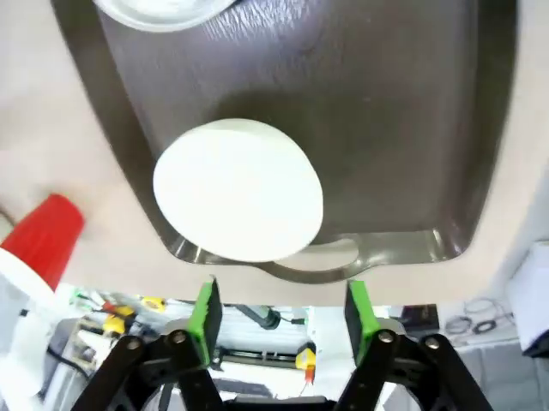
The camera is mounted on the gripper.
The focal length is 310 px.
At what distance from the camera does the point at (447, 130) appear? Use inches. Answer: Looks like 7.8 inches.
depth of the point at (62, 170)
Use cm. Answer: 28.2 centimetres or so.
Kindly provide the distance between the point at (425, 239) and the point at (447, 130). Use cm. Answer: Roughly 10.9 centimetres in a straight line.
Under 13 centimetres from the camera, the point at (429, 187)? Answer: No.
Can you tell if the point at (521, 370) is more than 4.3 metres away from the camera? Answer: No.
